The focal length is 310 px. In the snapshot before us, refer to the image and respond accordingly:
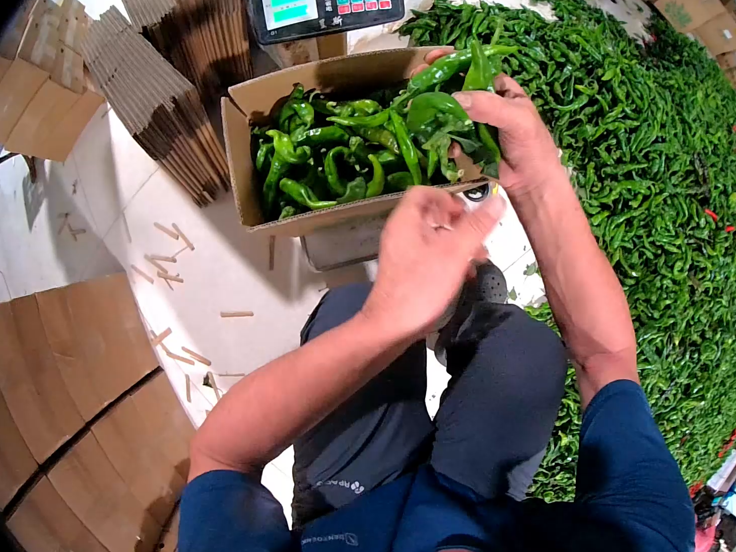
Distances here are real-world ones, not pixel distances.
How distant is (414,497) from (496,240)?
630mm

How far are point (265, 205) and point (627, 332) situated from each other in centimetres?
46.0

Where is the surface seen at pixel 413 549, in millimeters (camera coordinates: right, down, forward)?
(27, 209, 165)

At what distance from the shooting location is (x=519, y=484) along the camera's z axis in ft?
0.937

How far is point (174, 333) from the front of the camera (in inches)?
27.95

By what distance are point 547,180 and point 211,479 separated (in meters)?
0.410

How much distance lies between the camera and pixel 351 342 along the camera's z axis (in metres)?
0.222

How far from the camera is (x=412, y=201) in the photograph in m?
0.238

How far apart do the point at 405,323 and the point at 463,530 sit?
0.178m

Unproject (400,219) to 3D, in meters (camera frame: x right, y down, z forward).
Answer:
(0.024, -0.043, 0.229)

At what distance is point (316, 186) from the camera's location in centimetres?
40.8

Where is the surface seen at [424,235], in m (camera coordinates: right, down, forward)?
(0.041, -0.030, 0.221)

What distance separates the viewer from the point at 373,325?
21.6 cm

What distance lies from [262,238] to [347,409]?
1.653 feet

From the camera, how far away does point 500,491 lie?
29.3 centimetres

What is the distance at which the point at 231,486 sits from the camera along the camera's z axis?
0.215 metres

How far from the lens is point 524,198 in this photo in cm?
25.3
